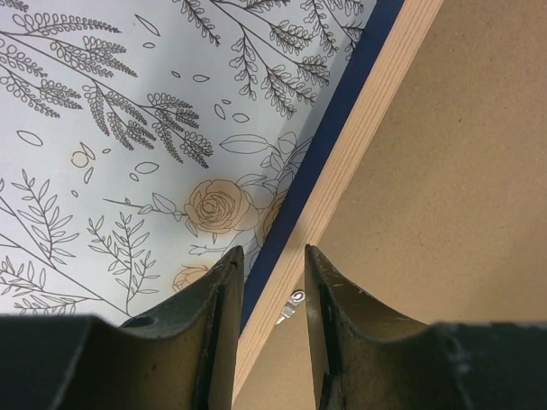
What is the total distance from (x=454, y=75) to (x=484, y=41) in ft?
0.061

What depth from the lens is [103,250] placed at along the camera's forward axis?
0.486 feet

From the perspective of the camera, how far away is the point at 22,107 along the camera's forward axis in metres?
0.119

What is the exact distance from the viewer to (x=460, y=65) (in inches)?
6.22

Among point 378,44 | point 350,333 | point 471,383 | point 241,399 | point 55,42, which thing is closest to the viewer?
point 471,383

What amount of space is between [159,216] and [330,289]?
0.086m

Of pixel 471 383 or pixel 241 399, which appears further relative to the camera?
pixel 241 399

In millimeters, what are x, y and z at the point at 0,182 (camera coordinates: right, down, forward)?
(-97, -8, 126)

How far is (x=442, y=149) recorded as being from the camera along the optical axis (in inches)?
6.84

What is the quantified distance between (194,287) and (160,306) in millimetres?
14

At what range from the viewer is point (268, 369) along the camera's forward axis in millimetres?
215

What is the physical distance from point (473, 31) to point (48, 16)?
16.4 centimetres

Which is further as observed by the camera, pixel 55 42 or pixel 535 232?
pixel 535 232

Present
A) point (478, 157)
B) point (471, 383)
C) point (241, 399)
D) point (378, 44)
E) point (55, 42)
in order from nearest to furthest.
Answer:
point (471, 383) → point (55, 42) → point (378, 44) → point (478, 157) → point (241, 399)

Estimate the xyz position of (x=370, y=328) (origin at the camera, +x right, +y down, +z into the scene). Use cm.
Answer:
(1.8, 2.3, 6.5)

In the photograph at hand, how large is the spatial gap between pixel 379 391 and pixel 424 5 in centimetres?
13.7

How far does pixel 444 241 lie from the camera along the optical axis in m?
0.200

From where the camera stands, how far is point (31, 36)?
0.367 ft

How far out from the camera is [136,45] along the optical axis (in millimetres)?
121

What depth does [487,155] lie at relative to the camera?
0.604 ft

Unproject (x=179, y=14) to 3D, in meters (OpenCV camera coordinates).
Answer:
(-0.032, -0.065, 0.122)

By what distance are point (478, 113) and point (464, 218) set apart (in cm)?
5.9

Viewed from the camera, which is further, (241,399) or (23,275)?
(241,399)
